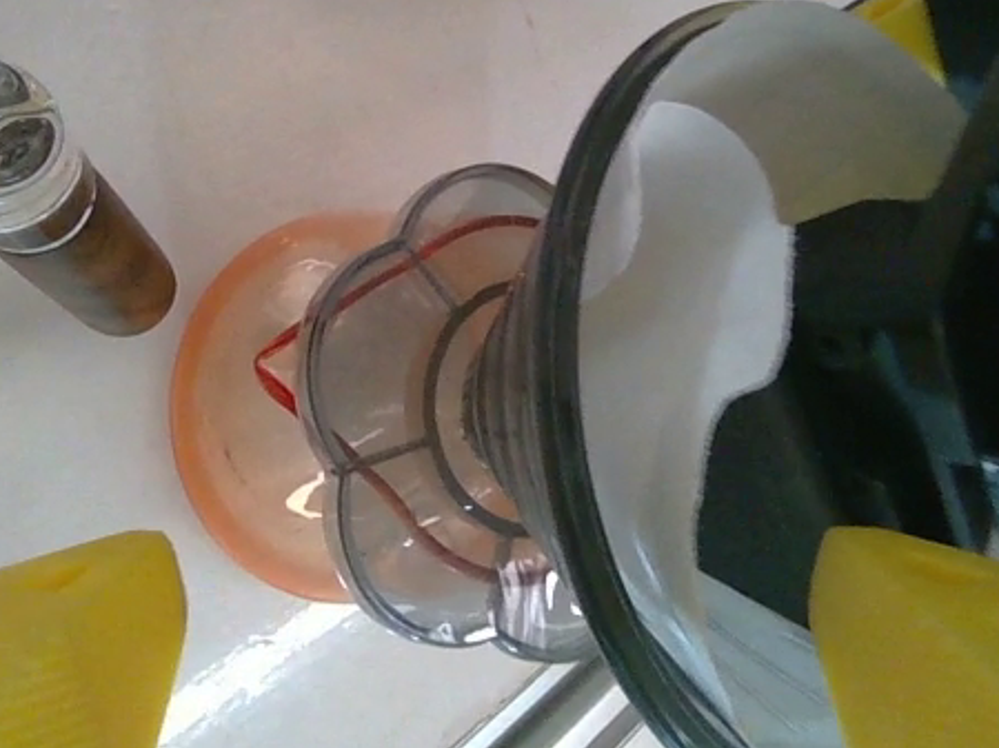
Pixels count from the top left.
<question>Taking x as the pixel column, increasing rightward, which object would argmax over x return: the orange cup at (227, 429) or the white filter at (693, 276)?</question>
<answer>the white filter</answer>
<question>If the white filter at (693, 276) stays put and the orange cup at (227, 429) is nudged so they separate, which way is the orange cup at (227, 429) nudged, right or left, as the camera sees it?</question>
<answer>left</answer>
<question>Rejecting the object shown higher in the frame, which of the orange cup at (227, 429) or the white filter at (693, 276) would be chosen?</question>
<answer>the orange cup</answer>
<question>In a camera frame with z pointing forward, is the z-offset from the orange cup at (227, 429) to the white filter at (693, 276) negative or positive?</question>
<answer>negative</answer>
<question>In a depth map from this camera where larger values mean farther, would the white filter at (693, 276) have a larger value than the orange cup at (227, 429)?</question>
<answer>no</answer>
